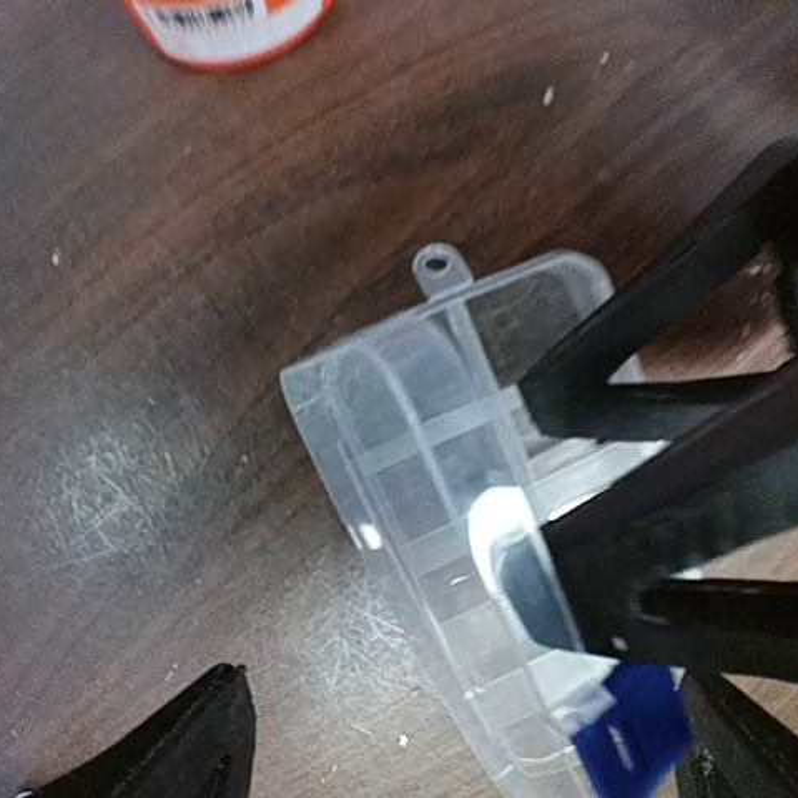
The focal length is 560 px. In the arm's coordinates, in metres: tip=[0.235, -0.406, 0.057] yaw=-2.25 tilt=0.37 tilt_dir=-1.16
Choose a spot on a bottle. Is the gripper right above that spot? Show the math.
Bottle: at (205, 34)
Going straight down, the gripper lands at: (433, 605)
Error right in the picture ≈ -0.053 m
Error up in the picture ≈ 0.132 m
Picture right, in the arm's axes = (cos(yaw), sin(yaw)) = (cos(-2.25), sin(-2.25)) = (-0.628, -0.778)
Picture up, in the arm's axes = (-sin(yaw), cos(yaw)) = (0.778, -0.628)
Move = error right · picture right + error up · picture up = -0.053 · (-0.628, -0.778) + 0.132 · (0.778, -0.628) = (0.136, -0.042) m
Goal = tip + move = (0.235, -0.406) + (0.136, -0.042) = (0.371, -0.448) m
Distance to move = √(0.136² + (-0.042)²) = 0.142 m
Lined up (within 0.02 m)? 0.142 ≥ 0.02, so no
